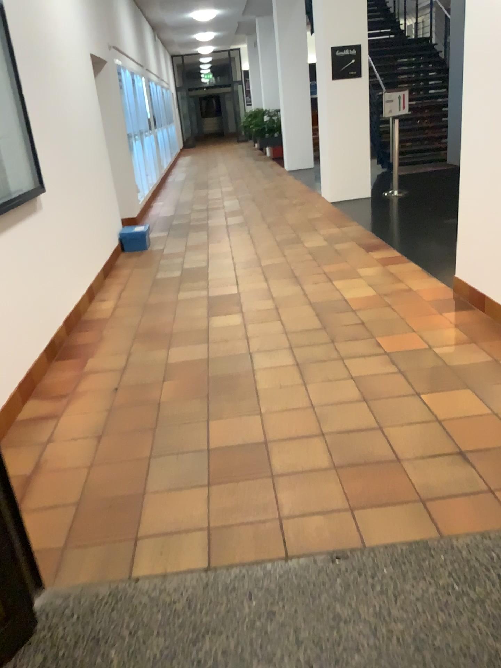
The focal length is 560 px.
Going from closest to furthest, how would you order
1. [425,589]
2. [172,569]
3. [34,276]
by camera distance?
1. [425,589]
2. [172,569]
3. [34,276]

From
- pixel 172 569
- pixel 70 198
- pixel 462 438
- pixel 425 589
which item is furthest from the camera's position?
pixel 70 198

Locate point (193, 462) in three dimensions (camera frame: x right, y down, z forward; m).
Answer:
(-0.24, 0.57, 2.33)

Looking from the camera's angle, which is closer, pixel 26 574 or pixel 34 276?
pixel 26 574

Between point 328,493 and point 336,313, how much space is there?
1.88 m

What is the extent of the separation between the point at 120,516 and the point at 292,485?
2.13ft

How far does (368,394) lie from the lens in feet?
8.86

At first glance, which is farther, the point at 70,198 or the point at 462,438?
the point at 70,198

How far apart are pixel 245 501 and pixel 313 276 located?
280 cm

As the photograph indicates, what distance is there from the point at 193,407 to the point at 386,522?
1.19 meters

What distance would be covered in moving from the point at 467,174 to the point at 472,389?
1.59m

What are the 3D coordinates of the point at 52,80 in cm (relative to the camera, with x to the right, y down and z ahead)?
(-152, -190, 428)

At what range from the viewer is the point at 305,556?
5.84 feet

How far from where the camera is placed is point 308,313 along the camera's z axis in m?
3.82

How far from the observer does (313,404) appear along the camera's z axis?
2672mm

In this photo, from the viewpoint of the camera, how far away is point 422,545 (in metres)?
1.77

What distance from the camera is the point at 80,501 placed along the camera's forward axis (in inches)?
85.0

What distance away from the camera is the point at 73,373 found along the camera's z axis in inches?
130

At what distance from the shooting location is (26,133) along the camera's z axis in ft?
11.0

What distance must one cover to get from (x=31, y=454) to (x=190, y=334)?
1.41 meters

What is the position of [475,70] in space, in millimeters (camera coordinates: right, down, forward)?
(1328, -1508, 3271)

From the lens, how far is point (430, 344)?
10.3 ft

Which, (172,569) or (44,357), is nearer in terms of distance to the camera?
(172,569)
